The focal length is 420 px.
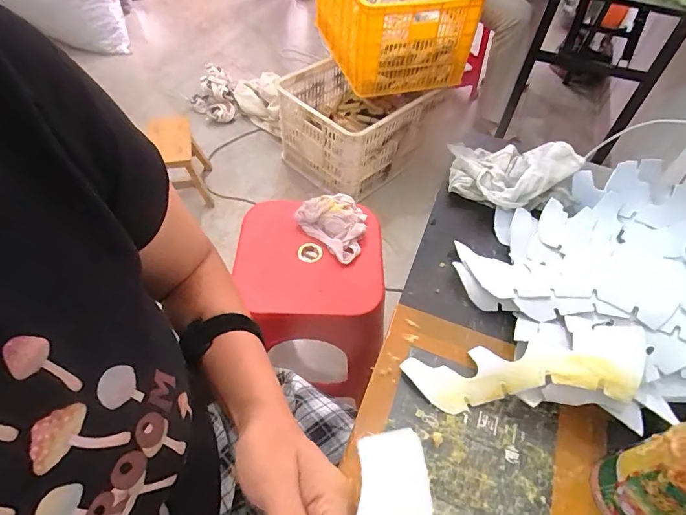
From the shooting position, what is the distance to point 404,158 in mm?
1554

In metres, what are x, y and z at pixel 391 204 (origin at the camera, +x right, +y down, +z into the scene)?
(0.186, -0.203, 1.584)

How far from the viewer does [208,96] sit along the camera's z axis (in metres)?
1.83

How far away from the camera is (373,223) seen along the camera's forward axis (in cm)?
87.0

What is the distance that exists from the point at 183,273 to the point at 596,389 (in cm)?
36.9

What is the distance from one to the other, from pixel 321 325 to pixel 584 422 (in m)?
0.46

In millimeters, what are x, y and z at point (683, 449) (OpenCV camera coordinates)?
(213, 120, 260)

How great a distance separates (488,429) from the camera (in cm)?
36.9

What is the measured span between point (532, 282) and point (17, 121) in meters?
0.44

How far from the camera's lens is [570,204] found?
0.53 m

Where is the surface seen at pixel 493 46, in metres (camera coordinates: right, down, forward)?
(0.628, -0.880, 1.737)

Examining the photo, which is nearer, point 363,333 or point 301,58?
point 363,333

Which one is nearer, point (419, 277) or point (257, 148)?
point (419, 277)

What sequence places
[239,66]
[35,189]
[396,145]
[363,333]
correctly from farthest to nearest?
[239,66] → [396,145] → [363,333] → [35,189]

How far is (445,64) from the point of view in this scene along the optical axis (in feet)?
4.62

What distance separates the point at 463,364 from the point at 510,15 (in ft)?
5.42

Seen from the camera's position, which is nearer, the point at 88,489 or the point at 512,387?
the point at 88,489

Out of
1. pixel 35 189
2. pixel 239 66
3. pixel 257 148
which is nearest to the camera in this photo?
pixel 35 189

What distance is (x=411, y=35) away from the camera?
1.37m

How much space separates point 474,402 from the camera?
1.240 feet

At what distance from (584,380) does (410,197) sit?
50.09 inches

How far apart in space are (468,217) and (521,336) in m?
0.19

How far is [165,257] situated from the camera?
14.84 inches
